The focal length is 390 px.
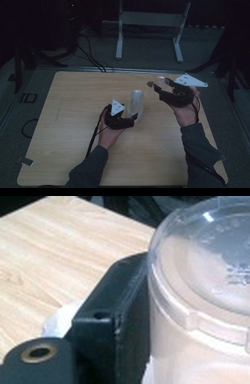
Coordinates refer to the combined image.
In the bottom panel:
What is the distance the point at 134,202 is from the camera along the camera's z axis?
5.626ft

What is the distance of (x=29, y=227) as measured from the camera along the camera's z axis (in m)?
0.623

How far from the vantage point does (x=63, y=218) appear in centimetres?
63.8

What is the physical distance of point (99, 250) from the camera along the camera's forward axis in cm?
56.1

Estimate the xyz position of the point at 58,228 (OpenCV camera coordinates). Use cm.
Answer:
(-9.6, -9.2, 61.4)

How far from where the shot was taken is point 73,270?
0.532 metres

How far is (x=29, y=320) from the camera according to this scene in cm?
46.8

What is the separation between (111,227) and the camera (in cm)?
60.5

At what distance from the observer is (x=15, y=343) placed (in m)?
0.444

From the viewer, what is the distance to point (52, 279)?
521 millimetres
